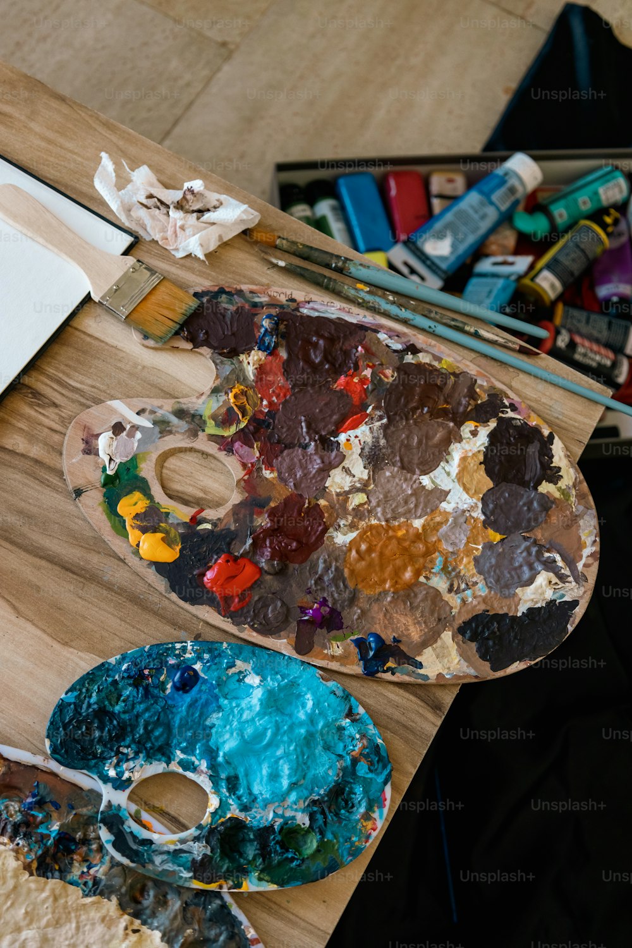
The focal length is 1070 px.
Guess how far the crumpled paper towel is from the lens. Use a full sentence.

The range from the camera to the crumpled paper towel is 73.2 centimeters.

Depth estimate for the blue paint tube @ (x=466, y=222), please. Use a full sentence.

The distance between the camera and the blue paint tube @ (x=466, y=222) comes out to 97.6 centimeters.

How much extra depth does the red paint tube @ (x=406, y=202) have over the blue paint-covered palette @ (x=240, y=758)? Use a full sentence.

The red paint tube @ (x=406, y=202) is more remote from the camera than the blue paint-covered palette @ (x=240, y=758) by 38.5 centimeters.

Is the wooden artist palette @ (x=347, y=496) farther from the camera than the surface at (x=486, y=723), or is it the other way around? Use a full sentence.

Of the wooden artist palette @ (x=347, y=496) and the surface at (x=486, y=723), the more distant from the viewpoint is the surface at (x=486, y=723).

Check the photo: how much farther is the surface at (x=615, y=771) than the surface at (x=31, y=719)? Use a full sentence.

The front-to-back separation from the surface at (x=31, y=719) back to the surface at (x=615, y=771) is 19.9 centimeters.

